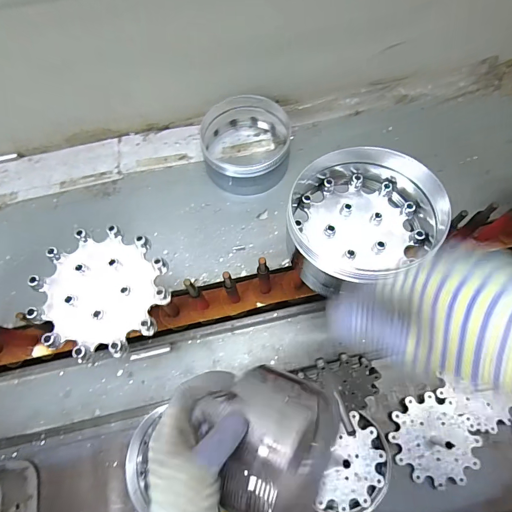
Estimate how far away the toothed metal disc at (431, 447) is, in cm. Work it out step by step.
Edges: (433, 393), (434, 486)
Actual size ≈ 16.5 cm
Size in pixels = √((434 − 433)² + (486 − 393)²) = 93 px
Focal length ≈ 360 px
Depth = focal length × actual size ÷ size in pixels = 360 × 16.5 ÷ 93 = 63.9 cm
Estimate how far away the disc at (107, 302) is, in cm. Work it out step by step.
Edges: (31, 287), (165, 288)
Actual size ≈ 14.9 cm
Size in pixels = √((165 − 31)² + (288 − 287)²) = 134 px
Depth = focal length × actual size ÷ size in pixels = 360 × 14.9 ÷ 134 = 40.0 cm
